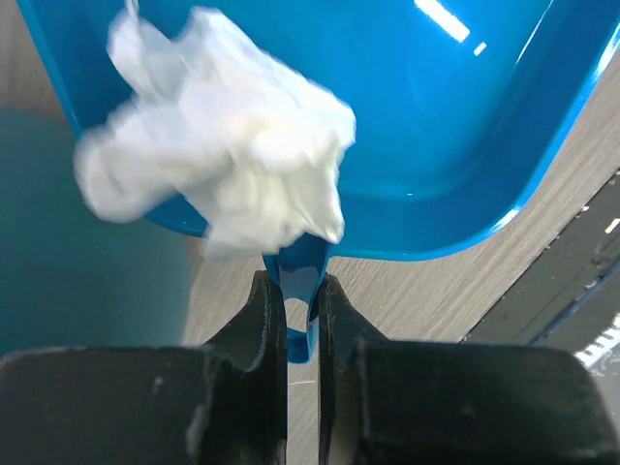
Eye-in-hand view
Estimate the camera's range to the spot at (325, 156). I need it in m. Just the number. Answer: 0.079
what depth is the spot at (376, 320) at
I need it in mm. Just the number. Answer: 313
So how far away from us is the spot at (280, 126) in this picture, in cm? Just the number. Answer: 7.4
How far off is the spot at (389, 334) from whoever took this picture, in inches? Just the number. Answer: 12.6
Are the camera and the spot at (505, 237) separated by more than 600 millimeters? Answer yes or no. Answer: No
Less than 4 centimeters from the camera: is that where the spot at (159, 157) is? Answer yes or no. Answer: No
